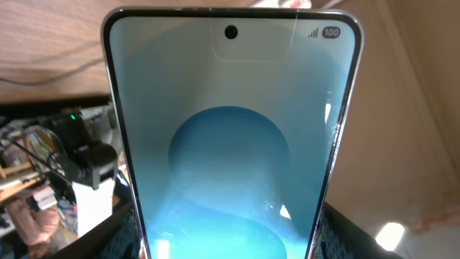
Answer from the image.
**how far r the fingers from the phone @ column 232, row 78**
roughly 2.2 in

